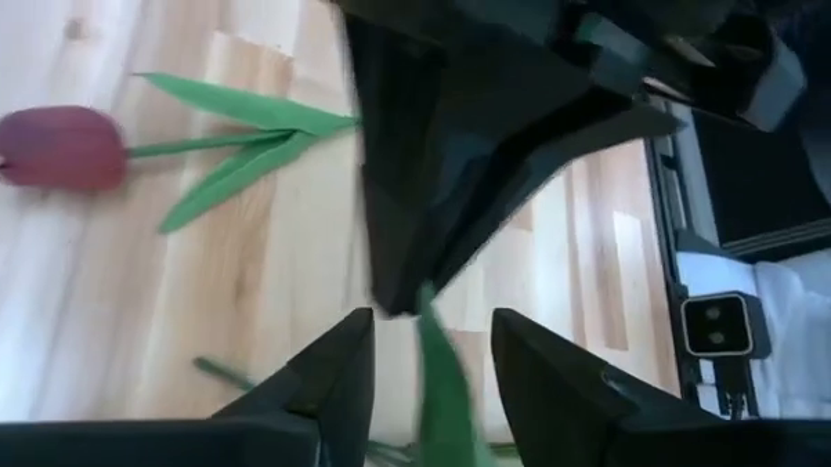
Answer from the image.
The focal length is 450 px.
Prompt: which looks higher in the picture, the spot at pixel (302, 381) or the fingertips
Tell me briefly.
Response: The fingertips are higher in the picture.

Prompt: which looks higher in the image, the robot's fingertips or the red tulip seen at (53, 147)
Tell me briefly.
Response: In the image, the red tulip seen at (53, 147) appears higher than the robot's fingertips.

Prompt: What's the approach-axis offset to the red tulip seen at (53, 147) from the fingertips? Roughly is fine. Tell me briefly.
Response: 3 in in the pointing direction.

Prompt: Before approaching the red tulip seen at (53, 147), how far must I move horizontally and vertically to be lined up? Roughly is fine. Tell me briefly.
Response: About 5 in to the left and 1 in up.

